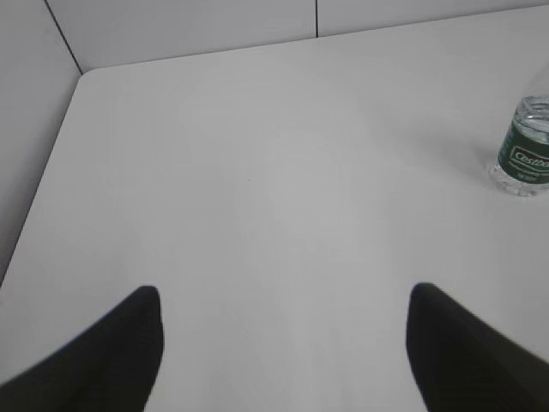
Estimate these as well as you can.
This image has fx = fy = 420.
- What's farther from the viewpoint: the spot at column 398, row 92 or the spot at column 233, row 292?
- the spot at column 398, row 92
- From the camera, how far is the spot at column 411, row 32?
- about 62.1 cm
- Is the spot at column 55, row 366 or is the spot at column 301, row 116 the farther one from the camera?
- the spot at column 301, row 116
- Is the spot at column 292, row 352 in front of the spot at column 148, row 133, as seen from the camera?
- yep
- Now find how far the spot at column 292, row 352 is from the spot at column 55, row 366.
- about 27.2 cm
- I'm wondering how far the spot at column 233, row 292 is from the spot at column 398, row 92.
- about 32.7 cm
